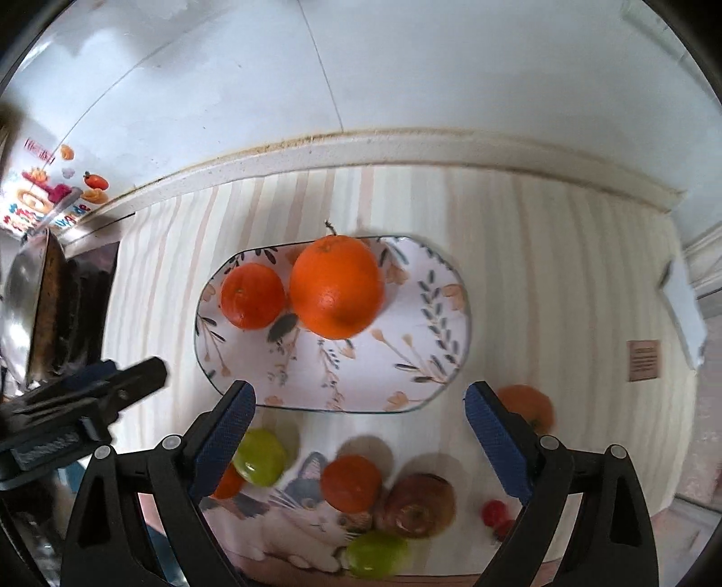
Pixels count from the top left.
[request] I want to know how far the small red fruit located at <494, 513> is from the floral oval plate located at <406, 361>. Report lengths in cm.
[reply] Around 17.6 cm
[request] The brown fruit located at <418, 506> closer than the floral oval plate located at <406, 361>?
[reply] Yep
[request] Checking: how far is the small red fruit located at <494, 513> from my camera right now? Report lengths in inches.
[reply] Around 7.2 in
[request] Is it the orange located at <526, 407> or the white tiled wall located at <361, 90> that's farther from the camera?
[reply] The white tiled wall
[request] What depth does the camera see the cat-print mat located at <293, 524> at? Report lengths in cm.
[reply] Around 23.0 cm
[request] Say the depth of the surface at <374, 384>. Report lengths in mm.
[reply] Around 242 mm
